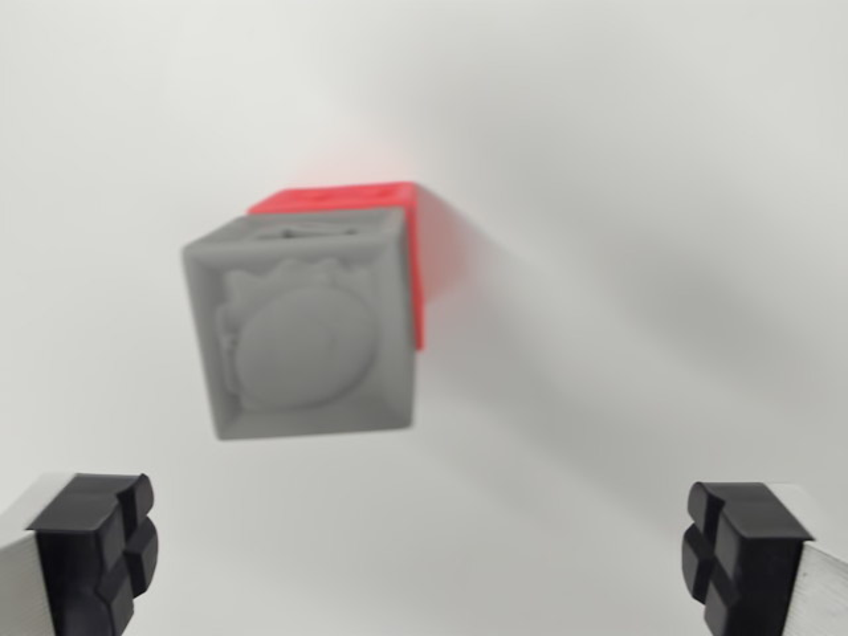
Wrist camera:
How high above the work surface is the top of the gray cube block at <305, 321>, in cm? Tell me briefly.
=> Its top is 10.5 cm up.
